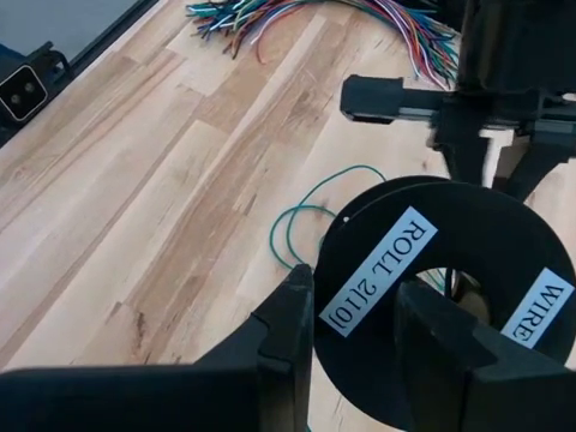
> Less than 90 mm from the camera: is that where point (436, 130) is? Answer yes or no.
no
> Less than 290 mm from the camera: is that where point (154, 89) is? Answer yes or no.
no
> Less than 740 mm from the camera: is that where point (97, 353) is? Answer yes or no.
yes
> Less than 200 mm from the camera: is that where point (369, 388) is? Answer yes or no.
yes
